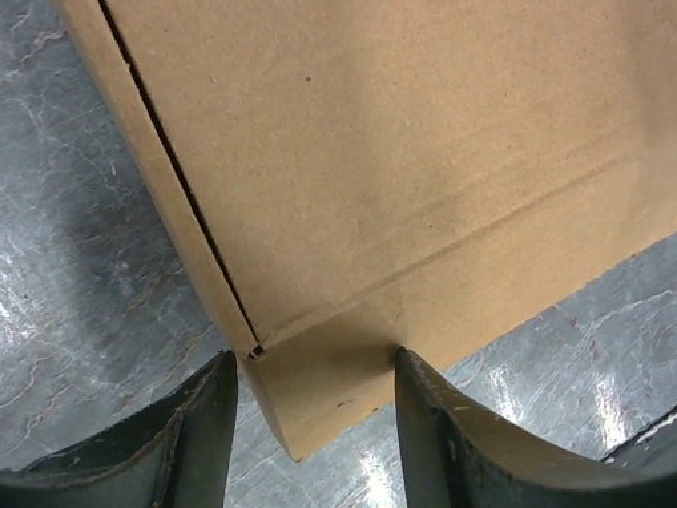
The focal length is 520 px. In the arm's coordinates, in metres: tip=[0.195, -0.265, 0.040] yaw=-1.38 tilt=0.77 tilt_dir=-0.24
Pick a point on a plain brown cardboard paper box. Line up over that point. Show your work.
Plain brown cardboard paper box: at (386, 164)
Spot straight below the gripper: (313, 367)
Gap right in the picture ≈ 0.011 m
Gap up in the picture ≈ 0.055 m
Picture right, in the arm's axes = (cos(yaw), sin(yaw)) = (cos(-1.38), sin(-1.38)) = (0.190, -0.982)
Picture up, in the arm's axes = (-sin(yaw), cos(yaw)) = (0.982, 0.190)
Move = gap right · picture right + gap up · picture up = 0.011 · (0.190, -0.982) + 0.055 · (0.982, 0.190) = (0.056, 0.000) m
Goal = tip + move = (0.195, -0.265) + (0.056, 0.000) = (0.251, -0.265) m
Length of the move = √(0.056² + 0.000²) = 0.056 m
Lined up already (within 0.02 m)? 0.056 ≥ 0.02, so no
